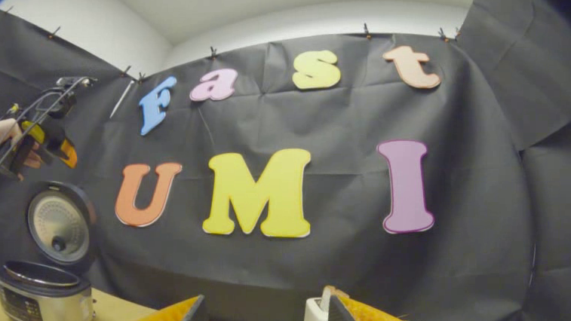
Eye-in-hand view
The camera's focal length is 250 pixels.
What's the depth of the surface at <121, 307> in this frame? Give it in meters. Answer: Depth: 0.555 meters.
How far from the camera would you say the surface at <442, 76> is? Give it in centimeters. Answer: Close to 80.3 centimeters.
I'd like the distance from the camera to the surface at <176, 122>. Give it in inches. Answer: Maybe 41.0 inches.
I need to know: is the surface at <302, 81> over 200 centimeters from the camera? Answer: No.
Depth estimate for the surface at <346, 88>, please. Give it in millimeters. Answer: It's roughly 908 millimeters from the lens.
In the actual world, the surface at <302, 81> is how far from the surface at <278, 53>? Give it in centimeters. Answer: The distance is about 29.7 centimeters.
